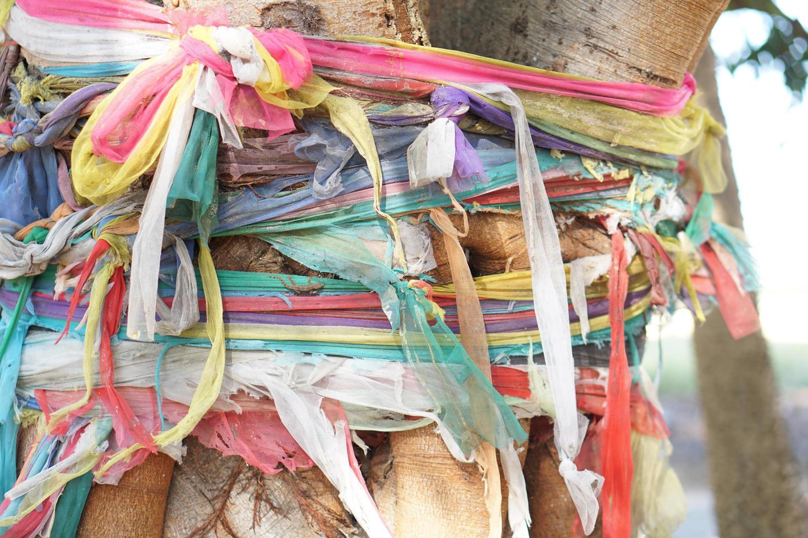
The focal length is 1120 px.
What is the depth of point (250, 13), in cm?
141.8
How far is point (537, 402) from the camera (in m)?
1.50
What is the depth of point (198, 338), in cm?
143.2
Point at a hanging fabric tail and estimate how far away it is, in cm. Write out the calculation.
Location: (108, 365)
Endpoints: (113, 272), (137, 441)
Span in pixels = √((137 − 113)² + (441 − 272)²) = 171 px
True span ≈ 21.7 cm
Depth = focal length × true span / span in pixels = 1120 × 21.7 / 171 = 142.1 cm
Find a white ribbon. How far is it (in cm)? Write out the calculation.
Location: (155, 225)
Endpoints: (133, 338), (194, 85)
Span in pixels = √((194 − 133)² + (338 − 85)²) = 260 px
True span ≈ 30.9 cm
Depth = focal length × true span / span in pixels = 1120 × 30.9 / 260 = 133.1 cm
